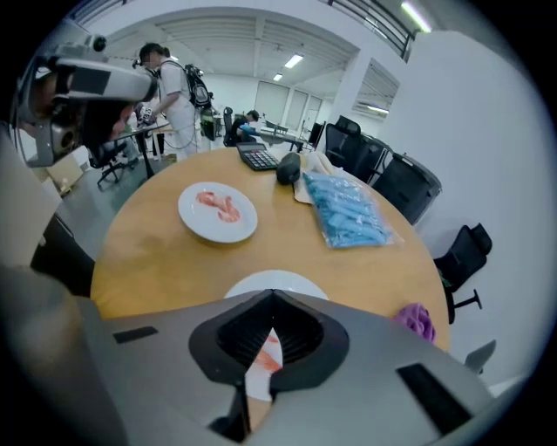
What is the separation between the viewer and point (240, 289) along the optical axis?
149mm

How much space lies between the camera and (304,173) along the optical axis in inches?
15.16

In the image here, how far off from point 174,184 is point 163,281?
0.24 metres

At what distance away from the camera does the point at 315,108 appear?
13.028 feet

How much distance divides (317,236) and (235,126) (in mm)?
2736

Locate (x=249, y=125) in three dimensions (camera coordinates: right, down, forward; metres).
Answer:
(-0.467, -1.628, 1.876)

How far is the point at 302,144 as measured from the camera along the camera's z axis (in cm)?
197.7

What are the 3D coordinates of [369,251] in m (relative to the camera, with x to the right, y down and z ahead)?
(0.206, 0.065, 0.263)

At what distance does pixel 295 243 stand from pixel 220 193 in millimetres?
185

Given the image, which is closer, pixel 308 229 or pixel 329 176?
pixel 308 229

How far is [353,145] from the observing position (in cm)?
138.1

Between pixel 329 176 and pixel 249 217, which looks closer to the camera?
pixel 249 217

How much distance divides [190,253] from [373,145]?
2026 mm

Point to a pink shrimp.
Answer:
[267,358]

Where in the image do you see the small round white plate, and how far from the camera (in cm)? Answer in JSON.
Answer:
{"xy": [271, 282], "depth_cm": 16.8}

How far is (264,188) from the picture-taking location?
331mm

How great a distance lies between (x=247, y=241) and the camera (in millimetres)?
211

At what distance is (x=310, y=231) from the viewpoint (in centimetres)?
26.2

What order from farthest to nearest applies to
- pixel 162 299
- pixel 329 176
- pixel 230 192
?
pixel 329 176 > pixel 230 192 > pixel 162 299
